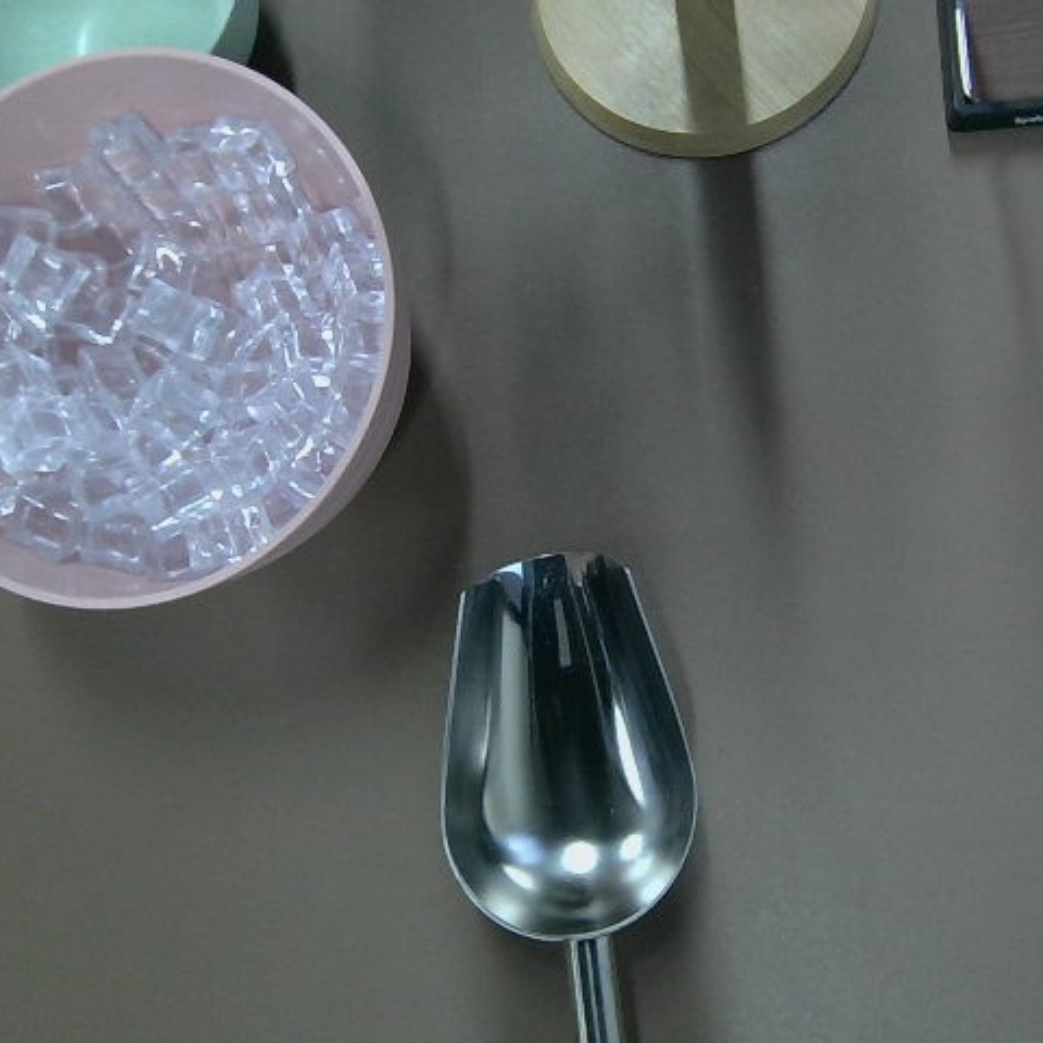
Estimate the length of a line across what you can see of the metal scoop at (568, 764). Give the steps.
Real size ≈ 15.0 cm
Endpoints: (568, 555), (568, 946)
Size in the image = 946 - 555 = 391 px
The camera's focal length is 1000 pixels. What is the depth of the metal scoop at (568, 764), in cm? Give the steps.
Distance = focal length × real size / size in the image = 1000 × 15.0 / 391 = 38.4 cm
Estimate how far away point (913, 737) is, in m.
0.404
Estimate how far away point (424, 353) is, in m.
0.437
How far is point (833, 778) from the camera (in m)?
0.406
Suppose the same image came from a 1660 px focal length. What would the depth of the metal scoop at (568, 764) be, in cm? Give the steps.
Distance = focal length × real size / size in the image = 1660 × 15.0 / 391 = 63.7 cm
